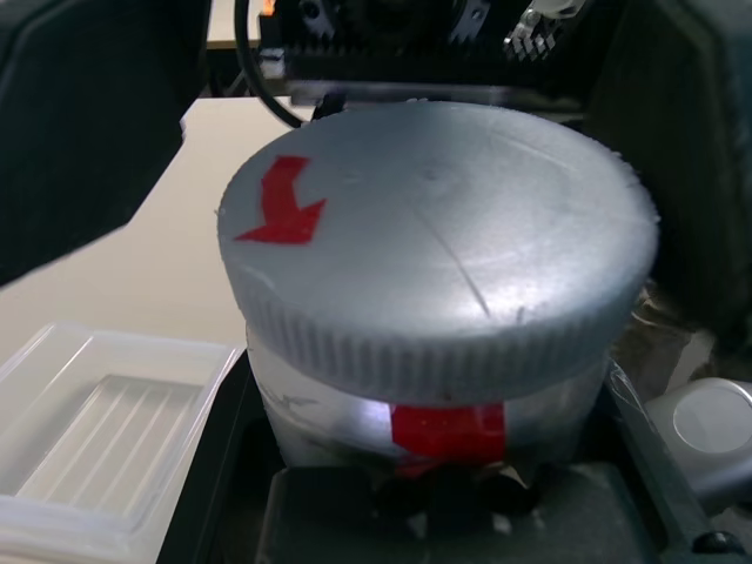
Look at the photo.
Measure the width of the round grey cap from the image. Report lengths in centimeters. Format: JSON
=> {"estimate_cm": 5.6}
